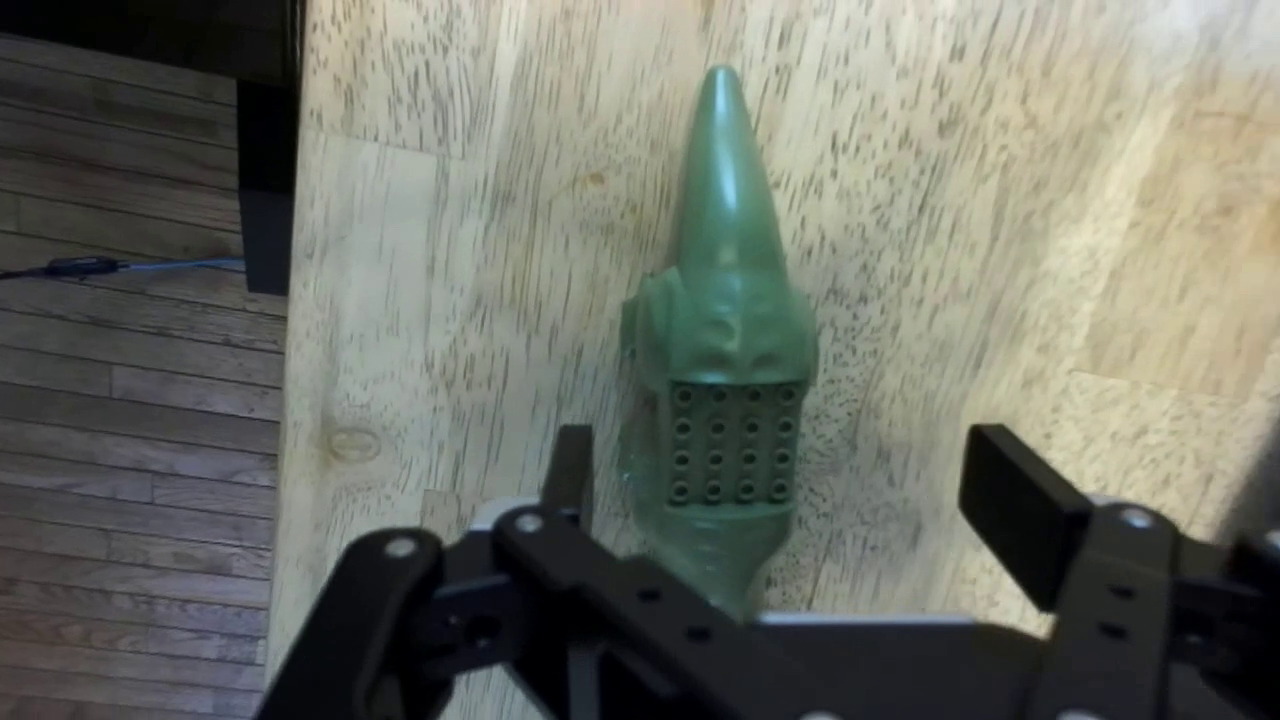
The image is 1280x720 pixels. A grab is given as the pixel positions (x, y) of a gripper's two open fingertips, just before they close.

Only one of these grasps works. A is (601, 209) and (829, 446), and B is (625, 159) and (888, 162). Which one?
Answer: A

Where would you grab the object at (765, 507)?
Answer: [[591, 318], [834, 324]]

